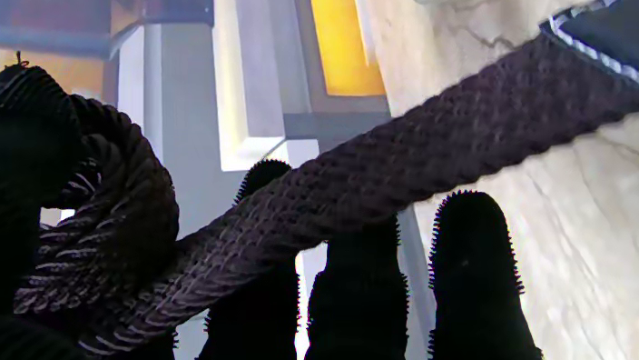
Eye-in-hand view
Question: I want to know how far the surface at [134, 115] is from the camera. Measure in cm. A rough figure will do. Leave out the unit.
Answer: 47

Question: the surface at [546, 259] or the surface at [457, 24] nearer to camera
Answer: surface at [546, 259]

Question: Estimate the true distance between the surface at [457, 24] and the surface at [607, 283]. Measure in cm. A rough figure will do. Leave out the unit.
Answer: 19

Question: how far away is the surface at [607, 283] from the camera in this shot
Measure in cm. A rough figure will do. Leave out the unit.
Answer: 26

Question: Along the viewing direction, how far away is the surface at [162, 59]? Measure in cm. A rough figure will do. Leave out the unit.
Answer: 50

